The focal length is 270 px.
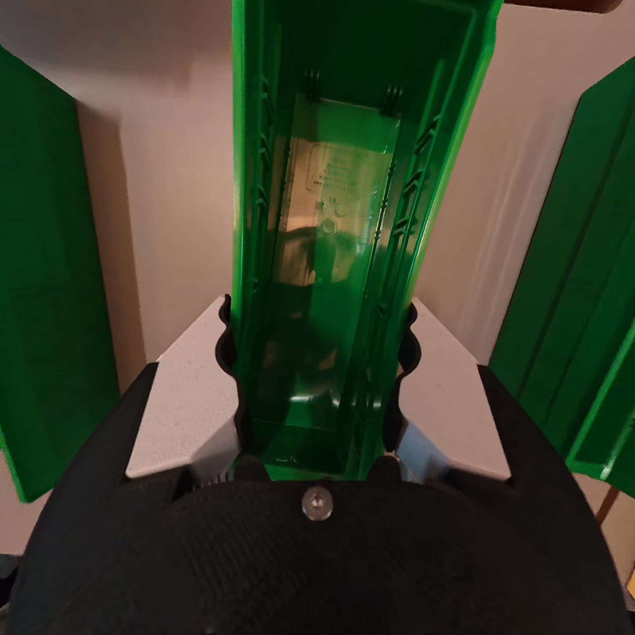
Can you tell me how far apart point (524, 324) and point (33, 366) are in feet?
1.145

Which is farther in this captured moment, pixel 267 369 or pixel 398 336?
pixel 267 369

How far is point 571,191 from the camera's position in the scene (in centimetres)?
18.3

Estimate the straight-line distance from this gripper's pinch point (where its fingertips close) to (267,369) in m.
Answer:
0.098

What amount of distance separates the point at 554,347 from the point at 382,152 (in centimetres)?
17.5

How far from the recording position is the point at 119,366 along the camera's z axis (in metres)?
0.259

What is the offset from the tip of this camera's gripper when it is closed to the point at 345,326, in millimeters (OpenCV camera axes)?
(22, 21, 61)

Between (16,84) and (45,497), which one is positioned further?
(45,497)

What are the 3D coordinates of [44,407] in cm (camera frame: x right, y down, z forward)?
(-18.5, 6.1, 18.0)

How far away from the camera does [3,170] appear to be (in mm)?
153

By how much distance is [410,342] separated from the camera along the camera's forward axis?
0.100 m

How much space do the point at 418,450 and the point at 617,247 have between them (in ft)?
0.571

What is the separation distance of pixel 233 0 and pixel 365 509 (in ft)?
0.543

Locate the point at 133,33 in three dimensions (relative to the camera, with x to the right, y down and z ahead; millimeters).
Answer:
(-129, -199, 186)

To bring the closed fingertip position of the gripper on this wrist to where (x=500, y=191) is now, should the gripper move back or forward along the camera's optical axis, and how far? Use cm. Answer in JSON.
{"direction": "forward", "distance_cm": 5.6}

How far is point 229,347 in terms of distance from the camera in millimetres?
102

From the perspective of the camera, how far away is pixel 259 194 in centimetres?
13.7

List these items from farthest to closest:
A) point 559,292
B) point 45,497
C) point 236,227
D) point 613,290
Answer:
1. point 45,497
2. point 559,292
3. point 613,290
4. point 236,227

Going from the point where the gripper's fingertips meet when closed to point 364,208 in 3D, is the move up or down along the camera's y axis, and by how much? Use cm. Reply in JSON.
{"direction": "up", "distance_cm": 6.6}

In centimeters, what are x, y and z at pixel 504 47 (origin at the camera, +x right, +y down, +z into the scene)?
(12.9, -18.6, 18.4)

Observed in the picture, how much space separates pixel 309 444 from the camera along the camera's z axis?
218 mm

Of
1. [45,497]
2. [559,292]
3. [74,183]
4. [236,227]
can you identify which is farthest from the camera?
[45,497]

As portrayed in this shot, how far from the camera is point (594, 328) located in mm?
150

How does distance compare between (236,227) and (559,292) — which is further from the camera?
(559,292)

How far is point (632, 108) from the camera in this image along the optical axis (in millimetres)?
149

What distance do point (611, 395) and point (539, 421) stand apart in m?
0.100

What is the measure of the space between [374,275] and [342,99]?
121mm
